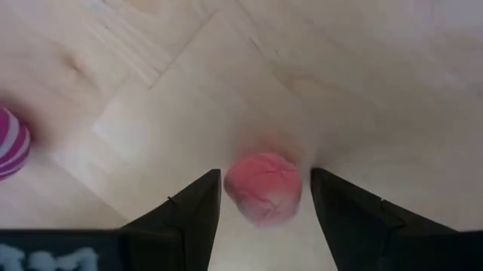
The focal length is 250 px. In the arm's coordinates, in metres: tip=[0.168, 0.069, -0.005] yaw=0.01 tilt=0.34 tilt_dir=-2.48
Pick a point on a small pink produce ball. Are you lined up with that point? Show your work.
Small pink produce ball: pixel (262, 180)
Going straight down, the gripper lands at: (266, 178)
Offset right in the picture: about -0.001 m
Offset up in the picture: about 0.007 m
Picture right, in the arm's axes = (cos(yaw), sin(yaw)) = (cos(0.01), sin(0.01)) = (1.000, 0.010)
Picture up, in the arm's axes = (-sin(yaw), cos(yaw)) = (-0.010, 1.000)
Move = offset right * picture right + offset up * picture up = -0.001 * (1.000, 0.010) + 0.007 * (-0.010, 1.000) = (-0.001, 0.007) m
Goal = tip + move = (0.168, 0.069) + (-0.001, 0.007) = (0.167, 0.076) m
Distance to move = sqrt((-0.001)^2 + 0.007^2) = 0.007 m
Lined up (within 0.02 m)? 0.007 < 0.02, so yes
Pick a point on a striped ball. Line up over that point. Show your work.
Striped ball: pixel (13, 131)
Going straight down, the gripper lands at: (266, 178)
Offset right in the picture: about -0.127 m
Offset up in the picture: about 0.012 m
Picture right, in the arm's axes = (cos(yaw), sin(yaw)) = (cos(0.01), sin(0.01)) = (1.000, 0.010)
Picture up, in the arm's axes = (-sin(yaw), cos(yaw)) = (-0.010, 1.000)
Move = offset right * picture right + offset up * picture up = -0.127 * (1.000, 0.010) + 0.012 * (-0.010, 1.000) = (-0.127, 0.011) m
Goal = tip + move = (0.168, 0.069) + (-0.127, 0.011) = (0.041, 0.080) m
Distance to move = sqrt((-0.127)^2 + 0.011^2) = 0.127 m
Lined up to begin with (within 0.02 m)? 0.127 >= 0.02, so no
